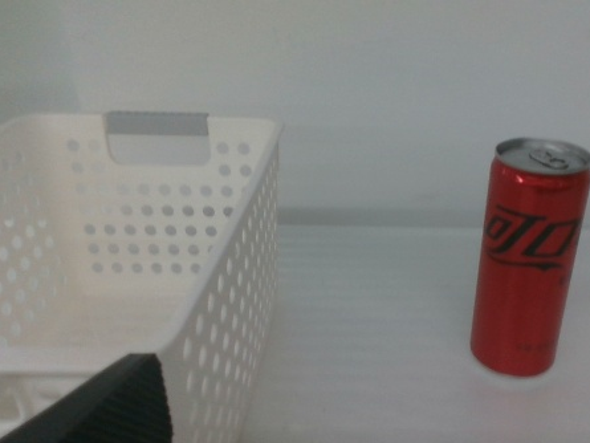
the red can broader than 0.07m
(yes/no)
=> No
What is the longest measurement of the red can, in m? Leave out the unit.
=> 0.149
Find the distance between the dustbin and the camera. Use m. Leave out the unit.
=> 0.455
